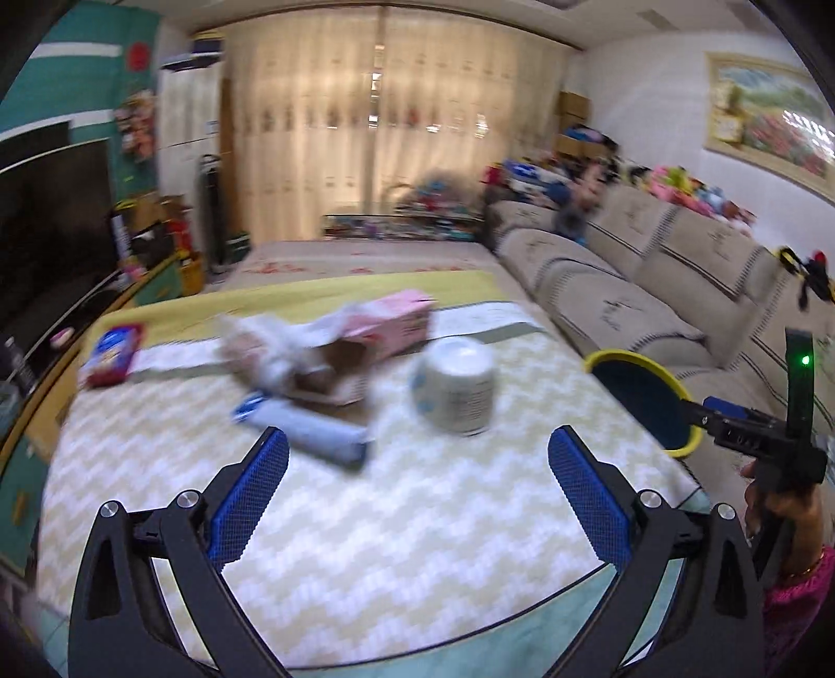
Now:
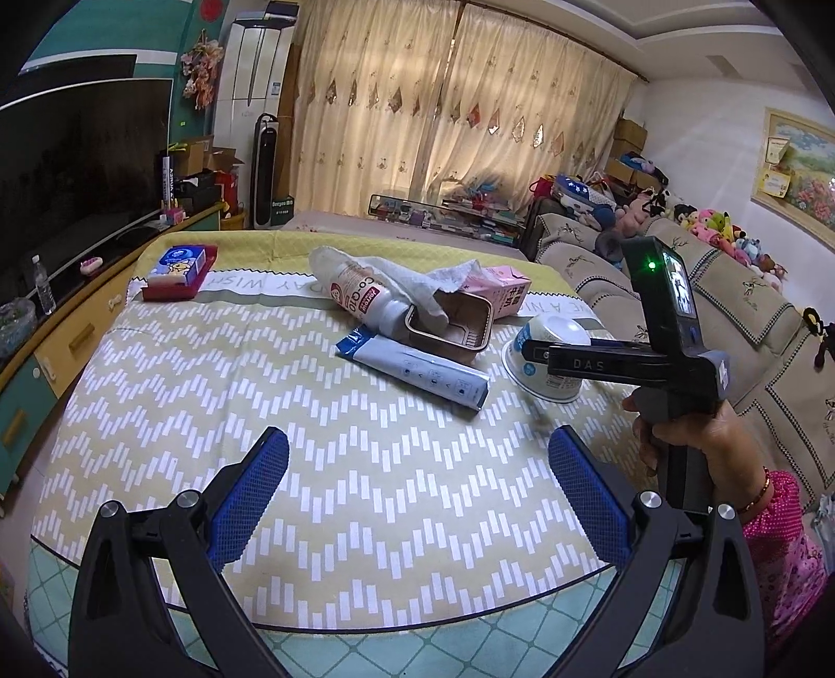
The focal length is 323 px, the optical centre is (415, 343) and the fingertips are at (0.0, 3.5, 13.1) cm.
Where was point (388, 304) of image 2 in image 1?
[274, 365]
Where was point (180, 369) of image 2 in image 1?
[118, 453]
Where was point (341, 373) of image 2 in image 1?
[234, 443]
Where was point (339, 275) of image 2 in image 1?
[231, 342]
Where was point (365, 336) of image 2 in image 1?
[261, 398]
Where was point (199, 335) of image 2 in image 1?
[131, 417]
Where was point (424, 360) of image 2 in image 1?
[301, 422]
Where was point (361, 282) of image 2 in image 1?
[247, 347]
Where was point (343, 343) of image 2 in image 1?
[239, 411]
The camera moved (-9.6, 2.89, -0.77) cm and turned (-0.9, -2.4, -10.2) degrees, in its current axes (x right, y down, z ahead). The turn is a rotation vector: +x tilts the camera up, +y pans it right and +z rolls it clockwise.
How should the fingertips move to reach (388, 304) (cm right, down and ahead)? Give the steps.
In image 1: (274, 365)
Lens distortion: too large to triangulate
Depth ≈ 28.5 cm
Right of the camera = (x − centre x) × depth / focal length = (388 − 415) × 28.5 / 323 = -2.4 cm
Down from the camera = (y − centre y) × depth / focal length = (304 − 343) × 28.5 / 323 = -3.4 cm
From the fingertips = (right, down, depth) − fingertips = (-2.4, -3.4, 28.5) − (0.0, 3.5, 13.1) = (-2.4, -6.9, 15.4) cm
Between the fingers? no
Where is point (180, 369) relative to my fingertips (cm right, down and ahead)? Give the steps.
In image 1: (118, 453)
Lens distortion: too large to triangulate
Depth ≈ 21.6 cm
Right of the camera ≈ -19.5 cm
Down from the camera ≈ 2.2 cm
From the fingertips = (right, down, depth) − fingertips = (-19.5, 2.2, 21.6) − (0.0, 3.5, 13.1) = (-19.5, -1.3, 8.5) cm
Between the fingers? no
